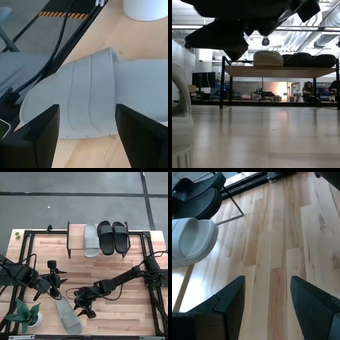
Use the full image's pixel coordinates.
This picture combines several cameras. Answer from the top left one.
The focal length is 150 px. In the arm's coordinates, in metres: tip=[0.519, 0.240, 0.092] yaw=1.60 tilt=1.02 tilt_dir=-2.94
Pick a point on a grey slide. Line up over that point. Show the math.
Grey slide: at (110, 95)
Going straight down, the gripper lands at: (99, 131)
Offset right in the image: about 0.016 m
Offset up in the image: about 0.026 m
Image right, in the arm's axes = (cos(yaw), sin(yaw)) = (cos(1.60), sin(1.60)) = (-0.029, 1.000)
Image up, in the arm's axes = (-sin(yaw), cos(yaw)) = (-1.000, -0.029)
Move = offset right * image right + offset up * image up = 0.016 * (-0.029, 1.000) + 0.026 * (-1.000, -0.029) = (-0.026, 0.015) m
Goal = tip + move = (0.519, 0.240) + (-0.026, 0.015) = (0.493, 0.255) m
Distance to move = sqrt((-0.026)^2 + 0.015^2) = 0.030 m
Already lined up (within 0.02 m)? 0.030 >= 0.02, so no
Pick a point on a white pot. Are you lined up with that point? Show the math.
White pot: at (150, 8)
Going straight down, the gripper lands at: (99, 131)
Offset right in the image: about 0.104 m
Offset up in the image: about 0.203 m
Image right, in the arm's axes = (cos(yaw), sin(yaw)) = (cos(1.60), sin(1.60)) = (-0.029, 1.000)
Image up, in the arm's axes = (-sin(yaw), cos(yaw)) = (-1.000, -0.029)
Move = offset right * image right + offset up * image up = 0.104 * (-0.029, 1.000) + 0.203 * (-1.000, -0.029) = (-0.206, 0.098) m
Goal = tip + move = (0.519, 0.240) + (-0.206, 0.098) = (0.313, 0.338) m
Distance to move = sqrt((-0.206)^2 + 0.098^2) = 0.228 m
Lined up (within 0.02 m)? 0.228 >= 0.02, so no
